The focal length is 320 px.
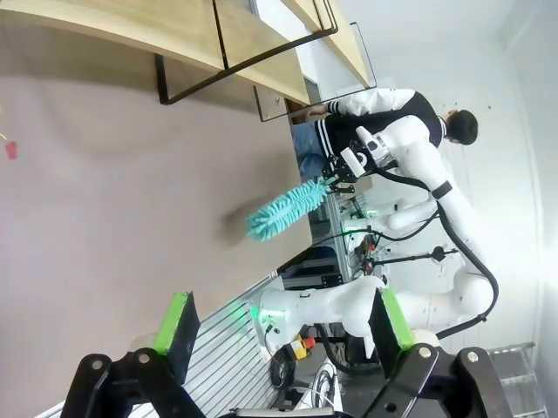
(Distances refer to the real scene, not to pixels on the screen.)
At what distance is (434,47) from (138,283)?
3.338 metres

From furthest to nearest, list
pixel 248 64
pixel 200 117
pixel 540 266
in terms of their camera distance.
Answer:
1. pixel 540 266
2. pixel 200 117
3. pixel 248 64

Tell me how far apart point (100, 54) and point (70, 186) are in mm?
249

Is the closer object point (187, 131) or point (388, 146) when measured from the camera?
point (187, 131)

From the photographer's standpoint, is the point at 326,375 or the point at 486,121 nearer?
the point at 326,375

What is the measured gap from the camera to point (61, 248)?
36.4 centimetres

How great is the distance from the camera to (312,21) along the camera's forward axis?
1.275ft

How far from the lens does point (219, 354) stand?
0.800m

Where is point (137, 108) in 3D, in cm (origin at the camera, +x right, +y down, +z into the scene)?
(-26.0, -19.4, 52.0)

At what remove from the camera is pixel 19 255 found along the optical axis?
30.3 centimetres

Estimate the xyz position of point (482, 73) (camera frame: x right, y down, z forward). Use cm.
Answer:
(201.1, -138.9, 246.0)

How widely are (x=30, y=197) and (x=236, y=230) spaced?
0.480 metres

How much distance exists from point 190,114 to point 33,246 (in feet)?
1.440

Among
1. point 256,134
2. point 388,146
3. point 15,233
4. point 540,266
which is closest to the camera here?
point 15,233

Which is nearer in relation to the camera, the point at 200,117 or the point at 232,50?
the point at 232,50

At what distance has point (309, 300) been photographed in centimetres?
95.7

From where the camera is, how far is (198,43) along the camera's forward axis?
44.6 centimetres

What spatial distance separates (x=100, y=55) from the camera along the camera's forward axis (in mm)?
446

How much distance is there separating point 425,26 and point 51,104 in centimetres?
302.8

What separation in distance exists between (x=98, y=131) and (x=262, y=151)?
53.7 centimetres

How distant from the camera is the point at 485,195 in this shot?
8.680 feet

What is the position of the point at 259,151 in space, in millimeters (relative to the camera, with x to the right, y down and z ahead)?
(-57, -182, 903)

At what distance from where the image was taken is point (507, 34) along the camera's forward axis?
216.1 centimetres
